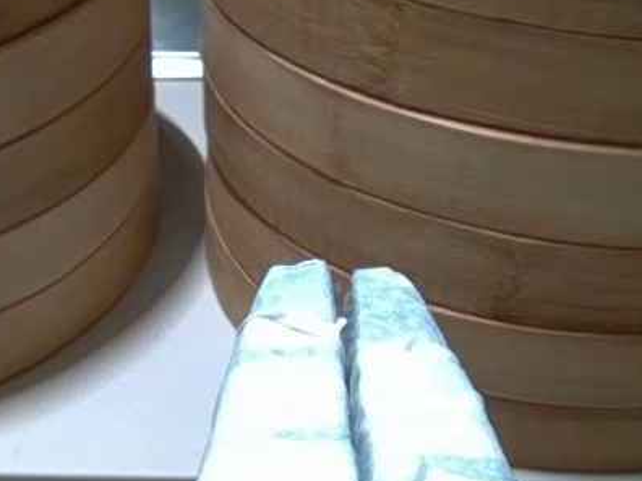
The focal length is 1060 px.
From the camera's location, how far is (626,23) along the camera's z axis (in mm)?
284

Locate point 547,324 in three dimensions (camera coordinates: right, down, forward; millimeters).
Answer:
(73, 28, 348)

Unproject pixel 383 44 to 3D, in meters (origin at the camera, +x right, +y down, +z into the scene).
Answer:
(0.017, -0.056, 0.312)

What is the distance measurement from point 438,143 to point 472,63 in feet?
0.094

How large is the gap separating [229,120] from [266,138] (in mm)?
21

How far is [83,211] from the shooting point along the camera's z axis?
390mm

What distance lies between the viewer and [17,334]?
1.278ft

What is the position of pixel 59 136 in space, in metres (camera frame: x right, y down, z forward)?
(-0.091, -0.036, 0.363)

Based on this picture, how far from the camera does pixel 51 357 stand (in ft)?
1.344

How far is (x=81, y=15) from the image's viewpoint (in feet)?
1.158

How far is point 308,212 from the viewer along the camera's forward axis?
1.195 ft

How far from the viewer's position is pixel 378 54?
314mm

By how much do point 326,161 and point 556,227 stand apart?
0.076m

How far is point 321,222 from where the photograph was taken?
0.362m

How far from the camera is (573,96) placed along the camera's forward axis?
0.979 ft
